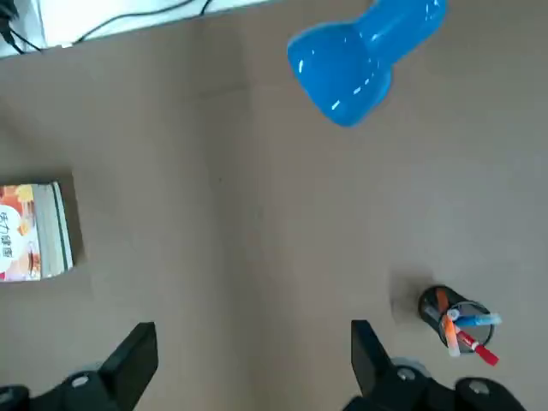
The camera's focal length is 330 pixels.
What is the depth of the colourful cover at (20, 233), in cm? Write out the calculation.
Physical span: about 17.1 cm
Edges: (20, 185), (20, 280)
Span in pixels = 280 - 185 = 95 px
Distance from the camera = focal length * physical span / span in pixels = 330 * 17.1 / 95 = 59.4 cm
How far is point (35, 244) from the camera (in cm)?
59.0
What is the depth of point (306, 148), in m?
0.618
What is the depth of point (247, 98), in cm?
61.5
